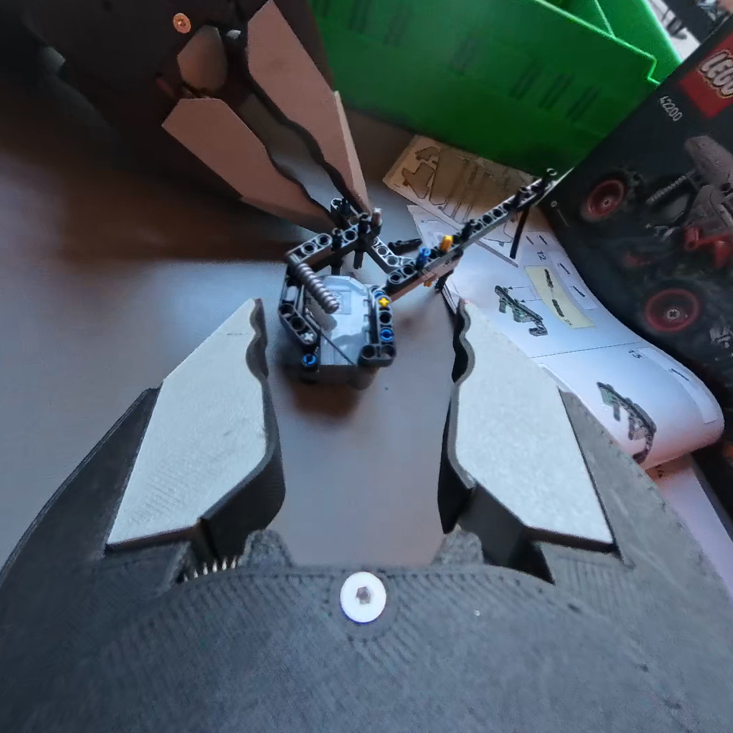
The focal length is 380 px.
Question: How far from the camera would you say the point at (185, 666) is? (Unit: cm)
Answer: 4.6 centimetres

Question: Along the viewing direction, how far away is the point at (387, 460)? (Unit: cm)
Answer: 18.2 centimetres

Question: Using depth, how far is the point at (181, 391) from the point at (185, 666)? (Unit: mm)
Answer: 57 millimetres

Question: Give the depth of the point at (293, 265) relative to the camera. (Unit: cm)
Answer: 16.4 centimetres

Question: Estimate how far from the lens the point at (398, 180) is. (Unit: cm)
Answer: 25.4 centimetres

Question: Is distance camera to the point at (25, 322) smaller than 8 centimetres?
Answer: no

